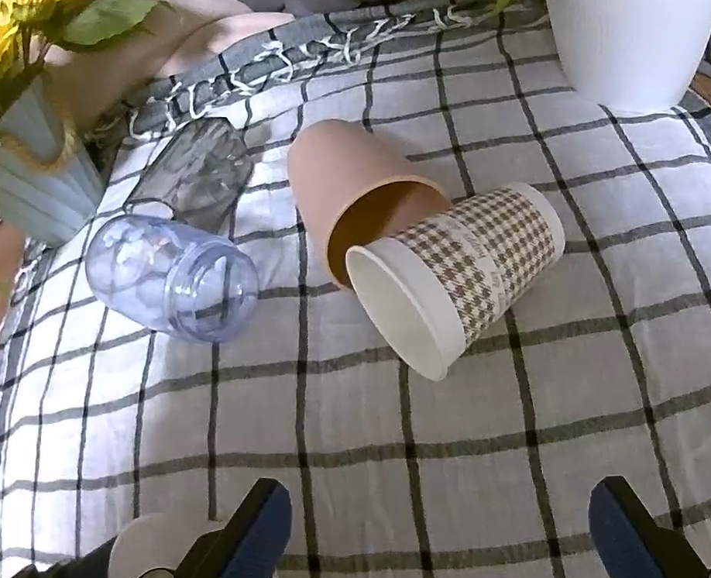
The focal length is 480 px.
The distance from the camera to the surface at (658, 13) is 22.3 centimetres.
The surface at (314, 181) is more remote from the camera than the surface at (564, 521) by 8.6 centimetres.
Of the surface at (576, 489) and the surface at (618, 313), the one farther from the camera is the surface at (618, 313).
